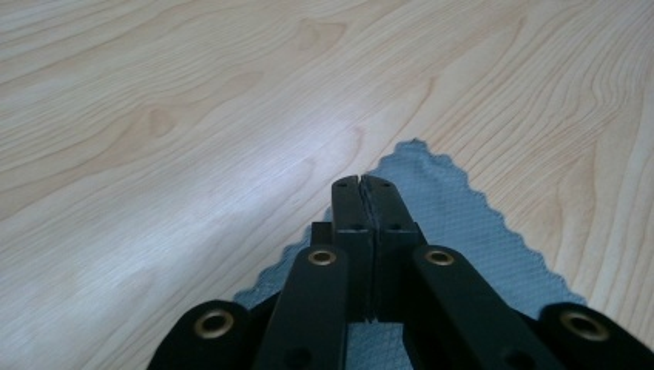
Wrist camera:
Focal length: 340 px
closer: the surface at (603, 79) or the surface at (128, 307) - The surface at (128, 307).
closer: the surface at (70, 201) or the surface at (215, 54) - The surface at (70, 201).
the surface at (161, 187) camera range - 146 mm.
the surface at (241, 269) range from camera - 139 mm.
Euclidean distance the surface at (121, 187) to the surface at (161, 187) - 16 mm.
